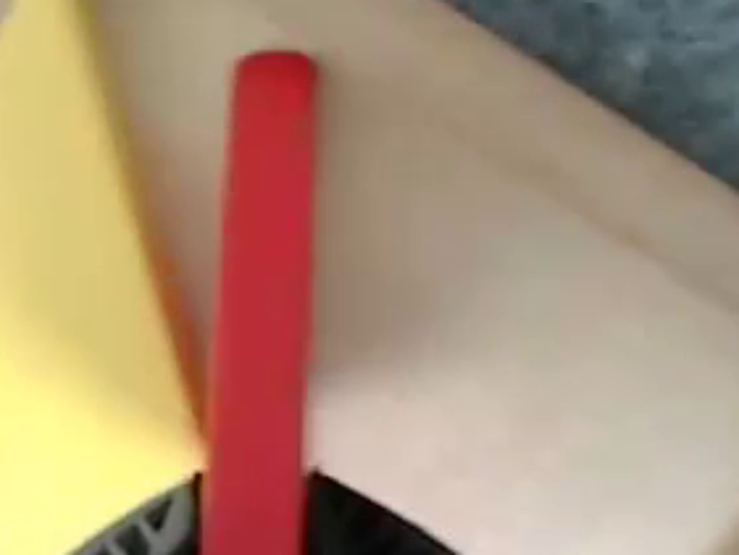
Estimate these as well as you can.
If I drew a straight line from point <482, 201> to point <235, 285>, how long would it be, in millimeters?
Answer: 32 mm
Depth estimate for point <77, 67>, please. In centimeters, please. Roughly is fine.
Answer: 12 cm
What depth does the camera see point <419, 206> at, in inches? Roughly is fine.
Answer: 5 in
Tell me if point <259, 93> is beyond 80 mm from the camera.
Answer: yep
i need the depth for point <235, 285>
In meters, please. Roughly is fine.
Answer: 0.11 m
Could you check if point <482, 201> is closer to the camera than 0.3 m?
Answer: yep
